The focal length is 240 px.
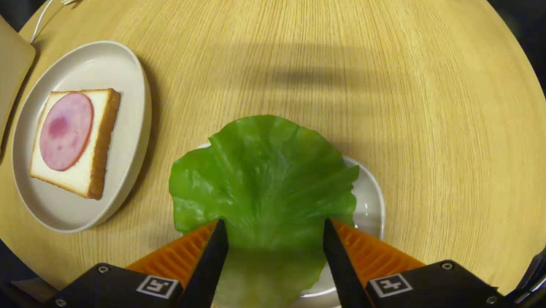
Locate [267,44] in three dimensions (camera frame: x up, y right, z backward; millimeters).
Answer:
(123, -6, -212)

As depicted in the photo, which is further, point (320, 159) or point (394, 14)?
point (394, 14)

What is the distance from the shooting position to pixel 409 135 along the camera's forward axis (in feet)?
0.619

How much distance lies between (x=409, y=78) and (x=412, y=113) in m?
0.044

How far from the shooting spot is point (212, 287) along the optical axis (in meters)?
0.105

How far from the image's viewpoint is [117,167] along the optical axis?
7.09 inches

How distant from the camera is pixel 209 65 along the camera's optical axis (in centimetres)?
20.7

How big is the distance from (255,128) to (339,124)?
7.9cm

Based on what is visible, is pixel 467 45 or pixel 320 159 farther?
pixel 467 45

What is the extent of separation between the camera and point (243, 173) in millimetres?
146

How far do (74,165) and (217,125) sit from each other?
14.6 cm

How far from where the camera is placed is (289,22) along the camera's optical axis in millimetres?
220

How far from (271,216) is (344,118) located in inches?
4.38

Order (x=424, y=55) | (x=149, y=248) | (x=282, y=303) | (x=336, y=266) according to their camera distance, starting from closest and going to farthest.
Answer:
(x=336, y=266), (x=282, y=303), (x=149, y=248), (x=424, y=55)

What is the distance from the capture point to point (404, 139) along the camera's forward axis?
0.188 m

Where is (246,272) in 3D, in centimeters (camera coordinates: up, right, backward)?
(-8.8, -1.7, -13.6)

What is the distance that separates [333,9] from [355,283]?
29.4 centimetres

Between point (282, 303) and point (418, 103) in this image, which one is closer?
point (282, 303)

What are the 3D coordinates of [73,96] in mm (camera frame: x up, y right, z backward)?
(58, -203, -173)

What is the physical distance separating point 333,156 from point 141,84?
6.45 inches

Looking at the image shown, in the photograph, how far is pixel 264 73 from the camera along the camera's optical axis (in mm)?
204

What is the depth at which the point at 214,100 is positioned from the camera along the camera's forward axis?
0.198 meters

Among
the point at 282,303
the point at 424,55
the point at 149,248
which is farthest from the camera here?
the point at 424,55
